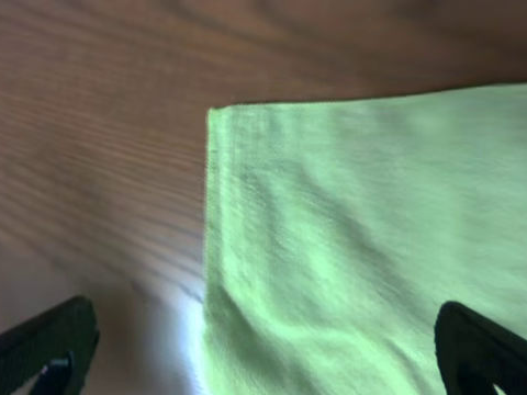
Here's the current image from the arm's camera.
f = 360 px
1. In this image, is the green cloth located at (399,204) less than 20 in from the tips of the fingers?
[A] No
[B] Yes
B
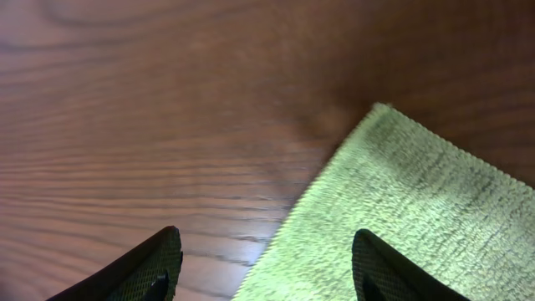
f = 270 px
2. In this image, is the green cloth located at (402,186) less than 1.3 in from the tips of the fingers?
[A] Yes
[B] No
B
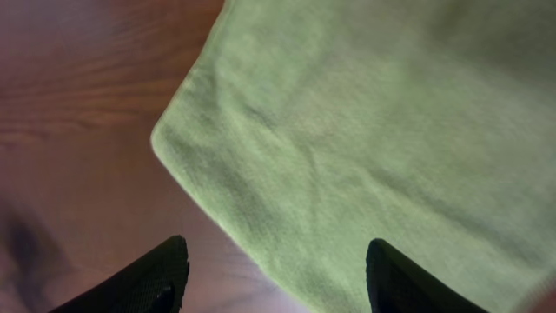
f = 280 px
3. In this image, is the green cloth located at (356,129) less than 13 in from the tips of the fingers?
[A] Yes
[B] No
A
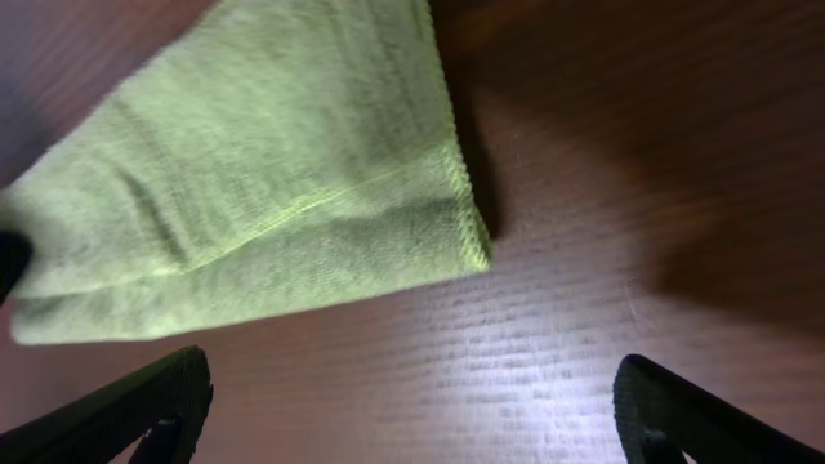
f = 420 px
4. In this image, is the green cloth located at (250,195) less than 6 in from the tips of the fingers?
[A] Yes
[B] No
A
